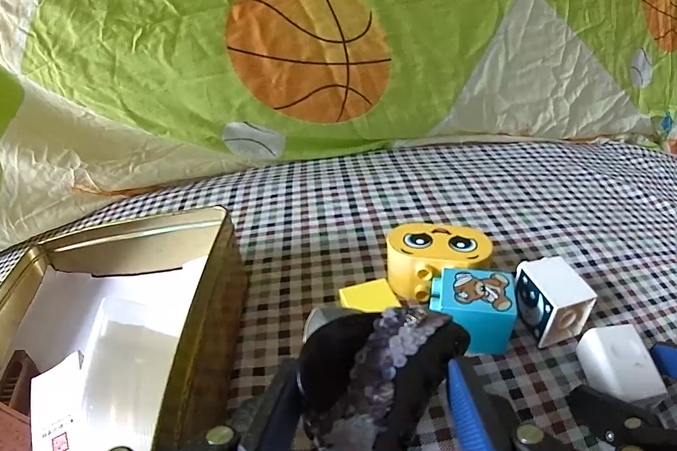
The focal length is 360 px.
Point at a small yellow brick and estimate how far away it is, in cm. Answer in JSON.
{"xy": [373, 295], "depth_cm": 17.6}
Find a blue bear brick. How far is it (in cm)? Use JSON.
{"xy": [478, 301], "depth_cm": 16.8}
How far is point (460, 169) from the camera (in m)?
0.352
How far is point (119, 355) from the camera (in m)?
0.127
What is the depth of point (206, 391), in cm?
13.5
